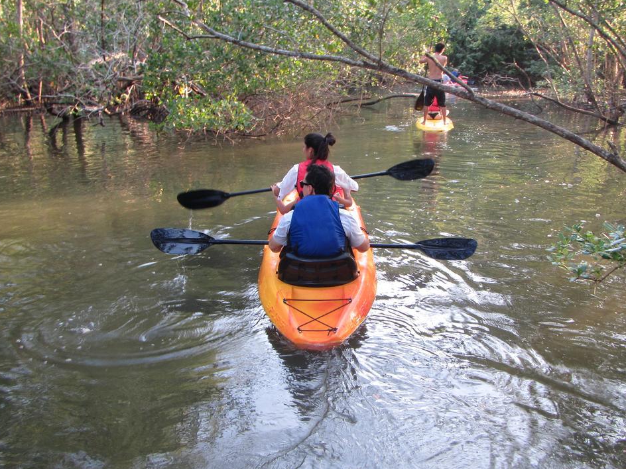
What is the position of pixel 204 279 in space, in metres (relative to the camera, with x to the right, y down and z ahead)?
(-0.94, 0.39, 4.97)

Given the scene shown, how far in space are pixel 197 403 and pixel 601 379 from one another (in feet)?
7.82

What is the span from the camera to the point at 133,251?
5629mm

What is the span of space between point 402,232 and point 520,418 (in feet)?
10.2

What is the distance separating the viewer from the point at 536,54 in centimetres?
2094

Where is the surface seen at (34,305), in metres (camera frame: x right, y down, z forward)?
(-2.15, 0.55, 4.49)

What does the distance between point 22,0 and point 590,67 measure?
11.6 metres

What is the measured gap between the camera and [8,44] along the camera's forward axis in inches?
383

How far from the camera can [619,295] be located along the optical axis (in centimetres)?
434

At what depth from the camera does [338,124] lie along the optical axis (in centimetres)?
1382

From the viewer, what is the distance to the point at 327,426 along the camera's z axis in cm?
301

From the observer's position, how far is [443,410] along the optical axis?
3104 millimetres

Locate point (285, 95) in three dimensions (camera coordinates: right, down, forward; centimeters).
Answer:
(-52, -268, 1077)

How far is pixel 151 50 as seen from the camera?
8064mm

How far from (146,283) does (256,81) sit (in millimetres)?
4852

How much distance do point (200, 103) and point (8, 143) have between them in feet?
17.6

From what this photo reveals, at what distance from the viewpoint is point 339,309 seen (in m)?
3.70

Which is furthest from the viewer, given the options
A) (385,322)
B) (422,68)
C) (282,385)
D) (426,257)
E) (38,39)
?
(422,68)

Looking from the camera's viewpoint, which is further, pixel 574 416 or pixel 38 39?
pixel 38 39

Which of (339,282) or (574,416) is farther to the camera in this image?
(339,282)

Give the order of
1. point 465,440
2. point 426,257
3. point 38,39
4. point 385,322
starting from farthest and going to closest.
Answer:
point 38,39, point 426,257, point 385,322, point 465,440

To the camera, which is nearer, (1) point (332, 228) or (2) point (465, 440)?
(2) point (465, 440)

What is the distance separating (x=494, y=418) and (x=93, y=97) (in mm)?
8626
